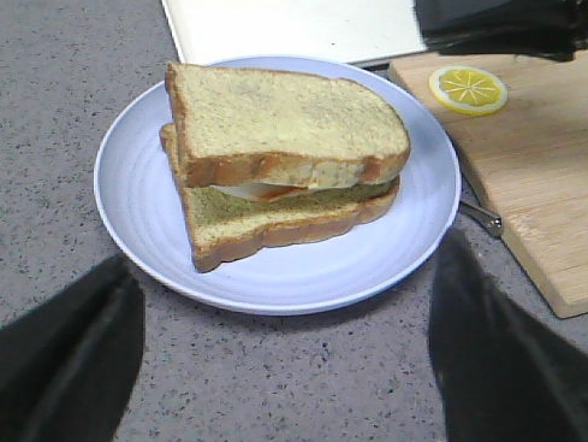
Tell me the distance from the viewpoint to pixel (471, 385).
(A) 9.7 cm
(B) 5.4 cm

(A) 9.7 cm

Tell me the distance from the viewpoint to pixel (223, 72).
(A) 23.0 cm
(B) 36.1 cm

(B) 36.1 cm

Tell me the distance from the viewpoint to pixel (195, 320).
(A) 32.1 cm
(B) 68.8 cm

(A) 32.1 cm

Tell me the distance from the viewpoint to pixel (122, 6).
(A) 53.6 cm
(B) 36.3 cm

(A) 53.6 cm

